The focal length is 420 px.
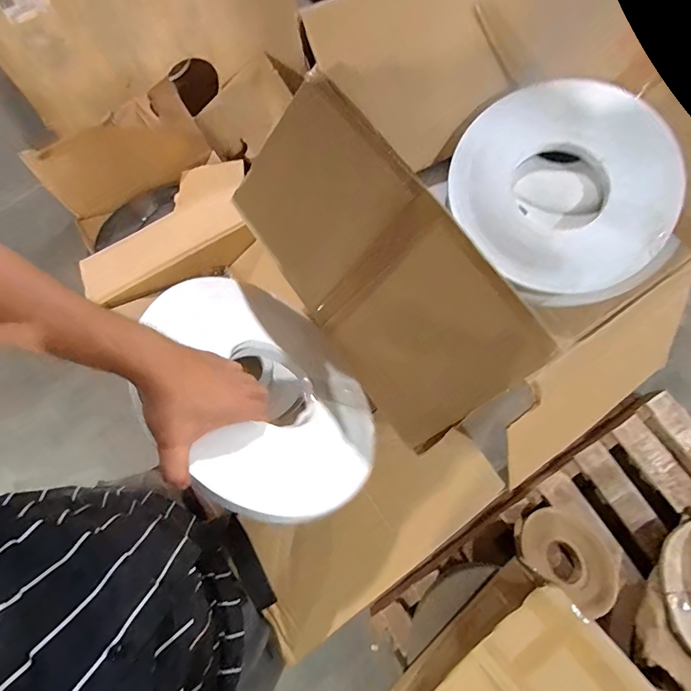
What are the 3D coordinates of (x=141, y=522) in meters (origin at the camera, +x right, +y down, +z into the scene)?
(-0.210, 0.181, 0.429)

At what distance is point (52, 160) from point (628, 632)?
1920mm

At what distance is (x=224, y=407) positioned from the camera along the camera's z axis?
43.9 cm

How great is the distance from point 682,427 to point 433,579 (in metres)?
0.906

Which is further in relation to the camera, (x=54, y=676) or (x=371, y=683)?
(x=371, y=683)

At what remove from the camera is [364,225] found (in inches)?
20.89

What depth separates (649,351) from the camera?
2.672 feet

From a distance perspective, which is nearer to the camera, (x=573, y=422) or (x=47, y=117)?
(x=573, y=422)

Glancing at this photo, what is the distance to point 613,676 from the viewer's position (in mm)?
811

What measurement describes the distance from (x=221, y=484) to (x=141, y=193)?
110.9cm

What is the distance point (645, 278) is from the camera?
54.7 cm

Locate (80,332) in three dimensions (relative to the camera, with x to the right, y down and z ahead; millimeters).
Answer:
(-227, -12, 356)

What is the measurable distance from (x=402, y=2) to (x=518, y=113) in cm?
20.3

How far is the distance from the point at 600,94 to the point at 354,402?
1.719ft

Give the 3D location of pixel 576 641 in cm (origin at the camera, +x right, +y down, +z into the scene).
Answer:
(47.5, 61.0, 87.0)

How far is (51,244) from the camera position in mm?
1562

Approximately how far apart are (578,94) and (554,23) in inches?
5.65

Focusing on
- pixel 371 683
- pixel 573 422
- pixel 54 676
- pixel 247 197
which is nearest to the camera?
pixel 54 676

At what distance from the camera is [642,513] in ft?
4.099

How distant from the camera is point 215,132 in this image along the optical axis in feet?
4.914

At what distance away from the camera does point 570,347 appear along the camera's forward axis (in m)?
0.527

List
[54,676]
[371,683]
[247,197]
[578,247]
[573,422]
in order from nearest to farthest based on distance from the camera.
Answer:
[54,676] < [578,247] < [247,197] < [573,422] < [371,683]
